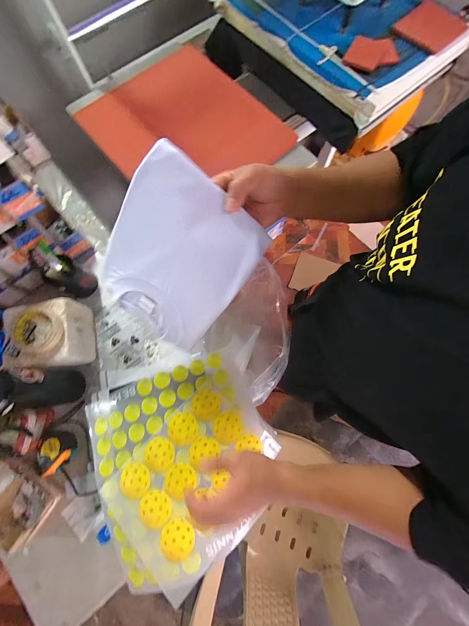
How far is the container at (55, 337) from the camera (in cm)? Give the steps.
Opposite edges: (3, 332), (95, 332)
Real span ≈ 21.0 cm
Span in pixels = 95 − 3 = 92 px
Focal length ≈ 240 px
Distance from the camera = focal length × real span / span in pixels = 240 × 21.0 / 92 = 54.8 cm
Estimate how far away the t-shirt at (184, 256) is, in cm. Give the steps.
Opposite edges: (209, 178), (112, 313)
Real span ≈ 23.5 cm
Span in pixels = √((209 − 112)² + (313 − 178)²) = 166 px
Distance from the camera = focal length × real span / span in pixels = 240 × 23.5 / 166 = 34.0 cm
